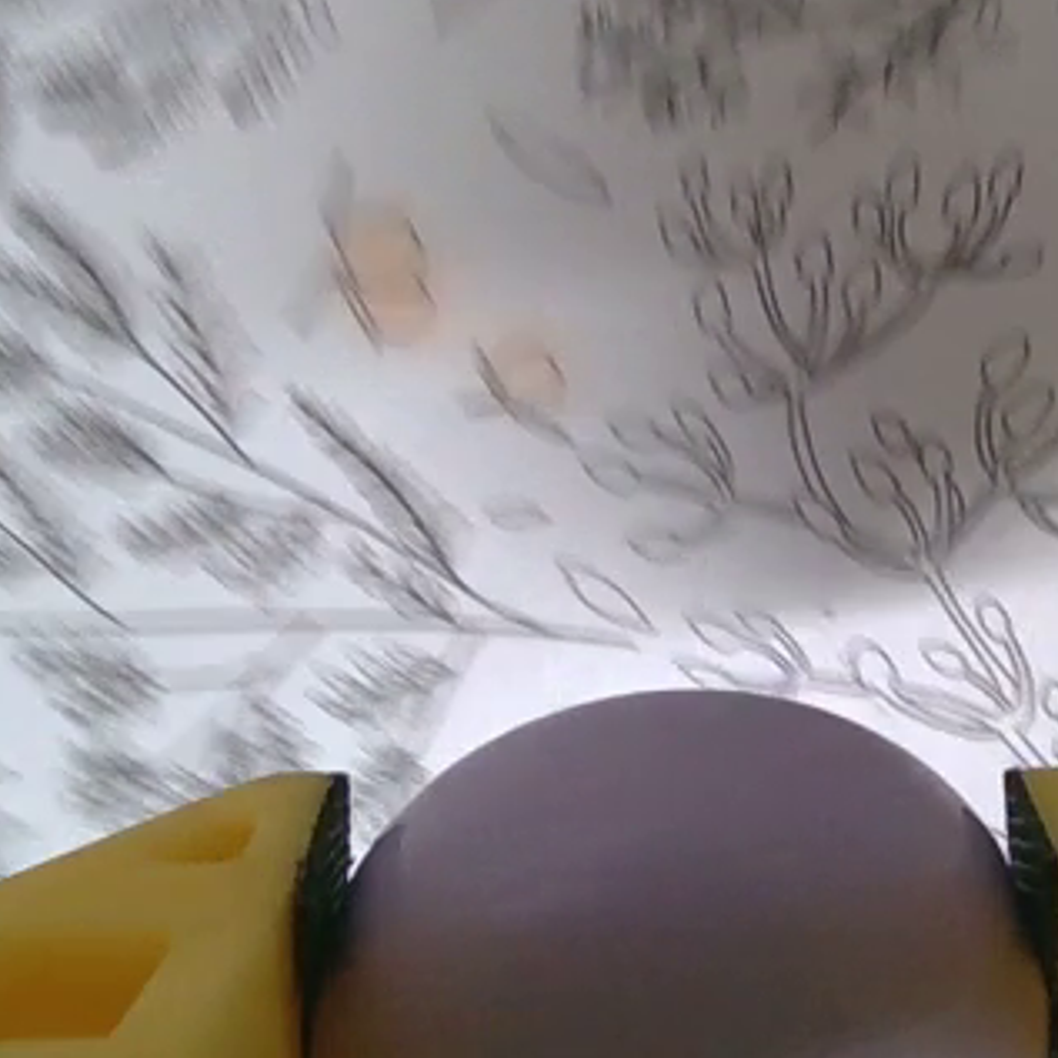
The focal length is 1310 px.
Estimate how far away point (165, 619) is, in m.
0.158
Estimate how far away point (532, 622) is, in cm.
14.6
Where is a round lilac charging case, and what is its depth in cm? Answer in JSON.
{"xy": [679, 946], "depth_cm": 7.3}
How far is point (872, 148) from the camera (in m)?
0.124
